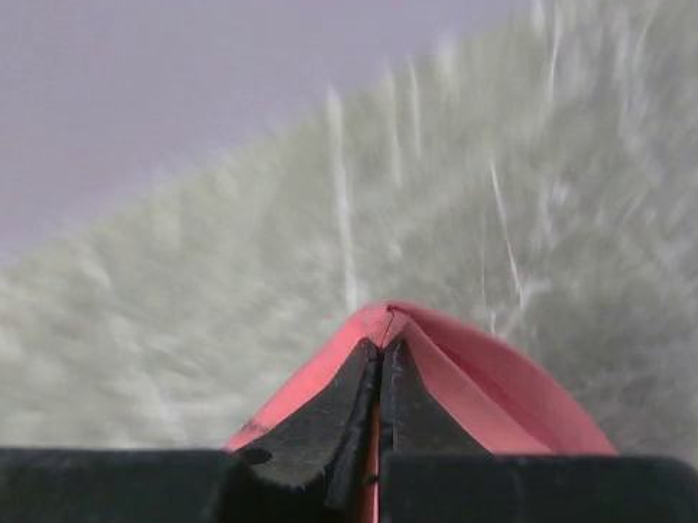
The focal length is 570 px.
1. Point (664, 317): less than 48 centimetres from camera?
Yes.
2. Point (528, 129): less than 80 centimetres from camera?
Yes.
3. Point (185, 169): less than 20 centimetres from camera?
No.
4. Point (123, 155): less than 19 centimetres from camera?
No.
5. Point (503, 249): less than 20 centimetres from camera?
No.
